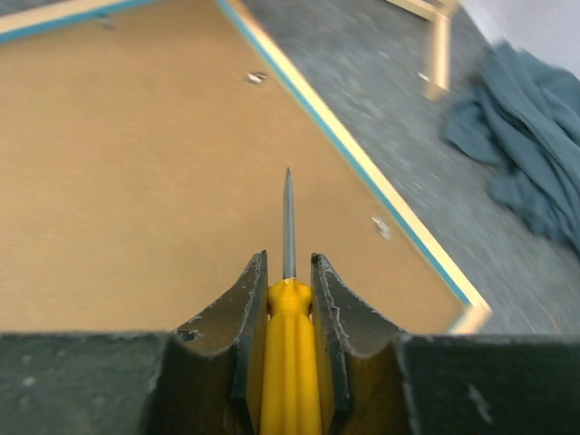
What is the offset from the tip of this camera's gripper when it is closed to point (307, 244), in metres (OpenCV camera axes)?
(0.014, 0.005, 0.179)

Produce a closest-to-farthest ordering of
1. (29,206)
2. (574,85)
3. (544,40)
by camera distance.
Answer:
1. (29,206)
2. (574,85)
3. (544,40)

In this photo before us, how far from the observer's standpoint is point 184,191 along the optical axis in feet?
1.021

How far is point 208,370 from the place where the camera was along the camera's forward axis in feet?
0.146

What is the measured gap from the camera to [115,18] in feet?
1.162

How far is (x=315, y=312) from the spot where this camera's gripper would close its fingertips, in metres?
0.049

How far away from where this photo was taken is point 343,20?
459mm

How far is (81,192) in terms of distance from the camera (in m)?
0.290

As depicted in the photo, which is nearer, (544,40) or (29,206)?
(29,206)

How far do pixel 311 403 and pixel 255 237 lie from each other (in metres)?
0.229

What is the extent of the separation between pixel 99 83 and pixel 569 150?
0.452 meters

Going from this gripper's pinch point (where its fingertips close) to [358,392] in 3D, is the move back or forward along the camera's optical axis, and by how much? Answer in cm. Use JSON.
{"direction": "back", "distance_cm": 9.9}

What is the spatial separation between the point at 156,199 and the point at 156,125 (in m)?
0.067

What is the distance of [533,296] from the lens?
39.4cm

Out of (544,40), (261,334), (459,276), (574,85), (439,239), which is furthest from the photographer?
(544,40)

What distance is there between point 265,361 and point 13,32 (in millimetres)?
356

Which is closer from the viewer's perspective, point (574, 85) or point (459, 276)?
point (459, 276)

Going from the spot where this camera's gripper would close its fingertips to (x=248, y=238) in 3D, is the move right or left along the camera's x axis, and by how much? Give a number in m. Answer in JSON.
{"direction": "left", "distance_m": 0.034}

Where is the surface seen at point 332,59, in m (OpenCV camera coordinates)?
(0.046, -0.174, 0.430)

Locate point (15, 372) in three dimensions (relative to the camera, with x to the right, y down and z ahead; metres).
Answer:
(-0.022, 0.013, 0.032)

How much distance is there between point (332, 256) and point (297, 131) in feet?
0.400

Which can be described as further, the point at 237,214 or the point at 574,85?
the point at 574,85

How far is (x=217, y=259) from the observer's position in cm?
30.1

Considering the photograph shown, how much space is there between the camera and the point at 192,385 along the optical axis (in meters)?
0.045

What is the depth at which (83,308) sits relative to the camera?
10.49 inches

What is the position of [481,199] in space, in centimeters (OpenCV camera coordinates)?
(20.9, -1.9, 42.1)

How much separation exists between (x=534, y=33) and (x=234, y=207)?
1.575 feet
